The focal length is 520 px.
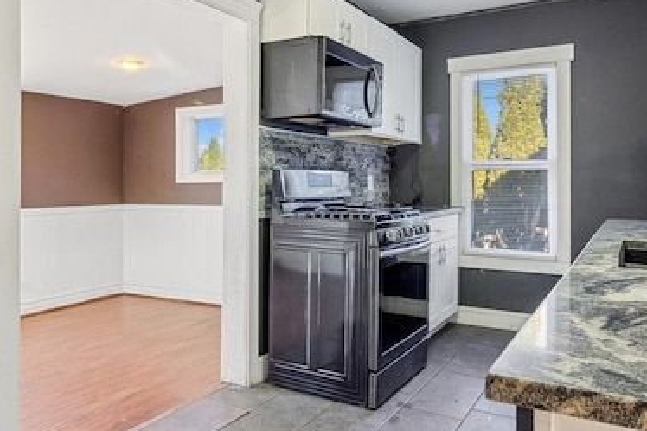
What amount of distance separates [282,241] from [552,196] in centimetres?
214

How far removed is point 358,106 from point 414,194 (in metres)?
1.38

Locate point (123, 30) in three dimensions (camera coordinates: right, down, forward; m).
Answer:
(-1.38, -1.28, 3.55)

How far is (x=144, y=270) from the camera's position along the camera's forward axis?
18.3 ft

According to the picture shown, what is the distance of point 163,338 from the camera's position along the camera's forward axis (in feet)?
13.1

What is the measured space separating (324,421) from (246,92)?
5.66ft

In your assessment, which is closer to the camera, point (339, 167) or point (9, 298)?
point (9, 298)

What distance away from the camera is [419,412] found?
2634 mm

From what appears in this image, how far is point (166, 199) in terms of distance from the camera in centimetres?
554

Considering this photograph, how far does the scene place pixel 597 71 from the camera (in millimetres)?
3592

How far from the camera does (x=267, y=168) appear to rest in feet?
9.94

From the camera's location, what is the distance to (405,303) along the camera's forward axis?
117 inches

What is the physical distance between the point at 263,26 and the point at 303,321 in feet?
5.43

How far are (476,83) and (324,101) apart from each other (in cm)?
179

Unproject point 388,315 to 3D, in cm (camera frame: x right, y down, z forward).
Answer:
(34, 52, 278)

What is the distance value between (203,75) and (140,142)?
4.61 feet

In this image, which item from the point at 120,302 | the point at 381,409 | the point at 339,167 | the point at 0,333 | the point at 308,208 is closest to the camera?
the point at 0,333

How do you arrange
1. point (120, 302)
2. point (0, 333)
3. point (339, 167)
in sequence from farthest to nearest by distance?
1. point (120, 302)
2. point (339, 167)
3. point (0, 333)

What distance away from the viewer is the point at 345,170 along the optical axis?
381 centimetres

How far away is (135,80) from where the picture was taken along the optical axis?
16.0 feet

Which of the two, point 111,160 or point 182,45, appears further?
point 111,160

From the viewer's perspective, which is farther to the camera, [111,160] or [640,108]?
[111,160]

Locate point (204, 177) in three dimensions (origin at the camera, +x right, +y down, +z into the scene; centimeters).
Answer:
(-120, -40, 530)
